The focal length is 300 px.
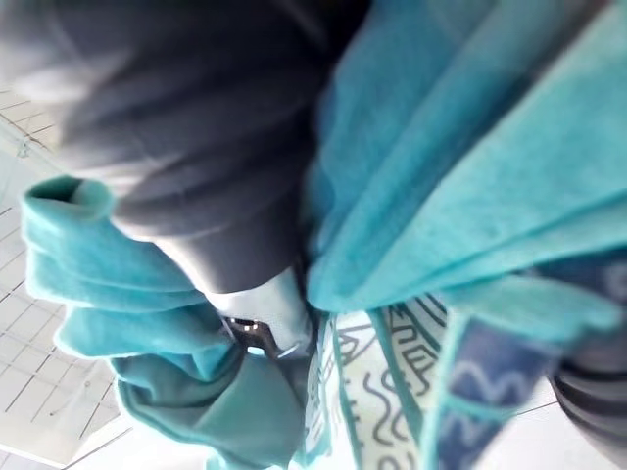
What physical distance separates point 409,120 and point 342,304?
41mm

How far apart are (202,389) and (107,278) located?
4.8cm

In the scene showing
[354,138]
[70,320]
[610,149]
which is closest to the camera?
[610,149]

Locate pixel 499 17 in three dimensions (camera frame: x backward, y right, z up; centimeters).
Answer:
(-3.8, 2.5, 2.9)

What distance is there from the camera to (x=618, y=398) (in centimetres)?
6.1

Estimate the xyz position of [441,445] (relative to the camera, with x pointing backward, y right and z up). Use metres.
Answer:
(-0.055, 0.025, -0.038)

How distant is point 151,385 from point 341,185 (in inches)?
3.37

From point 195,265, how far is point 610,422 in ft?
0.34

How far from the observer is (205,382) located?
9.5cm

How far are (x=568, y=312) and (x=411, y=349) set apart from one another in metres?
0.03

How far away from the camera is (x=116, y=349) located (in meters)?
0.08

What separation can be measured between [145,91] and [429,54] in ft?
0.13

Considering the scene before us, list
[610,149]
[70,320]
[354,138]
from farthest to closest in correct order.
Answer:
[70,320] → [354,138] → [610,149]

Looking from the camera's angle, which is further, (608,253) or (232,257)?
(232,257)

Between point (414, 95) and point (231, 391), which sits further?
point (231, 391)

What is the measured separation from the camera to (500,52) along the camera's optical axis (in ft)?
0.13

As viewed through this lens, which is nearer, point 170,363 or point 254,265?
point 254,265

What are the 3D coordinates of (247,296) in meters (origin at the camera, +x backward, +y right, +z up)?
(-0.070, -0.014, -0.013)

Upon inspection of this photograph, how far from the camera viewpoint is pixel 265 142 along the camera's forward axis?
5.1cm

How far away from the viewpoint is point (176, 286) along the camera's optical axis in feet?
0.24

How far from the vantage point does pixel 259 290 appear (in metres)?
0.07

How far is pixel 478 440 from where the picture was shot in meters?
0.05

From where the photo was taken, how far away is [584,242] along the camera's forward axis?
42 millimetres
